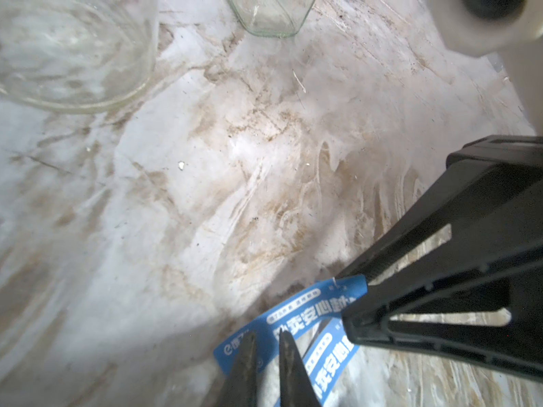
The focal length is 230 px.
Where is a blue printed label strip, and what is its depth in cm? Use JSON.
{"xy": [319, 303], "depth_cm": 10.5}
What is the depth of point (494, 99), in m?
0.362
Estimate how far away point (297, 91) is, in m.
0.163
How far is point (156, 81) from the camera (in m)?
0.117
